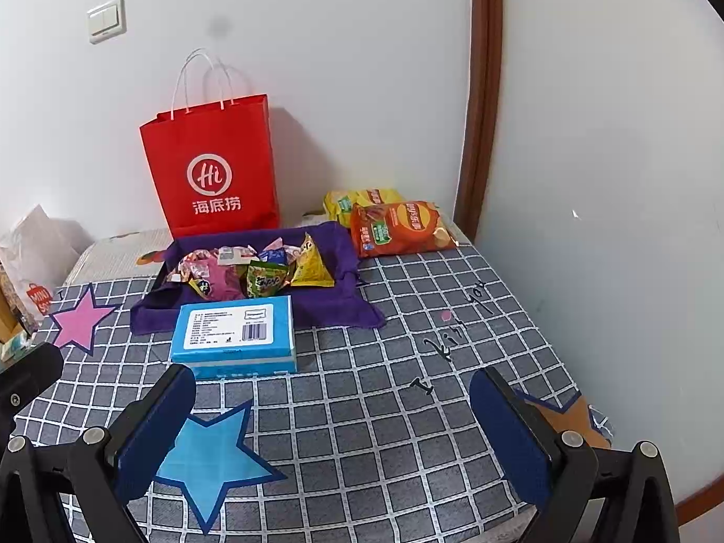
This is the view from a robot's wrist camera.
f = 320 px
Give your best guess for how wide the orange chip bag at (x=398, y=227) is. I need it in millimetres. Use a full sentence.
A gripper closing on the orange chip bag at (x=398, y=227) needs an opening of about 97 mm.
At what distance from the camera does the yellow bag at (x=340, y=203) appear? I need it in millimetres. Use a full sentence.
In this image, the depth of the yellow bag at (x=340, y=203) is roughly 632 mm.
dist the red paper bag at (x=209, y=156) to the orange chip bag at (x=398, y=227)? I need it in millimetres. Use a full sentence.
Between the red paper bag at (x=209, y=156) and the orange chip bag at (x=398, y=227), the distance is 357 mm.
